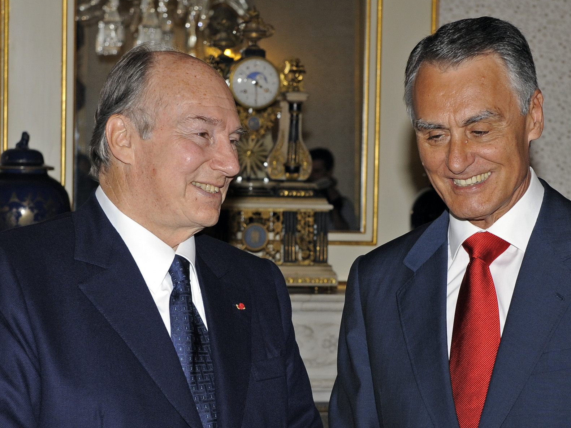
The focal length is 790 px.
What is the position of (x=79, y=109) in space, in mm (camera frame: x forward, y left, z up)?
(3900, 1001, 511)

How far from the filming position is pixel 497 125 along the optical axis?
1.60 meters

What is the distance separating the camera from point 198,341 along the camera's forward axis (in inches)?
62.7

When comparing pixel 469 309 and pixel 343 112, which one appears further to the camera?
pixel 343 112

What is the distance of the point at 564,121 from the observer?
4061mm

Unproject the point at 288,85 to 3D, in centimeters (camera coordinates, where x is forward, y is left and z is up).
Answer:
(378, -1, 61)

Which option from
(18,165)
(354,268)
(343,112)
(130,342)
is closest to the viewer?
(130,342)

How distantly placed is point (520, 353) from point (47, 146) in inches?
115

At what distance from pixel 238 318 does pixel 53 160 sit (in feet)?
8.05

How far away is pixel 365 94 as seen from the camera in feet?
13.2

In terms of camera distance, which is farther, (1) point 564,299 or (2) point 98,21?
(2) point 98,21

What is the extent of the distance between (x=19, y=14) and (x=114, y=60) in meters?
0.48

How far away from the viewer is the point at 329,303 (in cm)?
351

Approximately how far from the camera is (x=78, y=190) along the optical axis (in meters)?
3.92

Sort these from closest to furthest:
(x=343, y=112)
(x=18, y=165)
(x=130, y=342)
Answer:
(x=130, y=342) → (x=18, y=165) → (x=343, y=112)

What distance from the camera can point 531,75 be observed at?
166 centimetres

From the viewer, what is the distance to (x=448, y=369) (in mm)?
1591

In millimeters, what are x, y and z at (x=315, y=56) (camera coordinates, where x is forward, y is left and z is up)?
(4026, -153, 799)

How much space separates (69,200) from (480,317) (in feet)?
7.51

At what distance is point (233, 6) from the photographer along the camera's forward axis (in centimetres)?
396

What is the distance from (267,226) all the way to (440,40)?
2.06m

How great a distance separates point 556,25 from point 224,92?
9.44ft
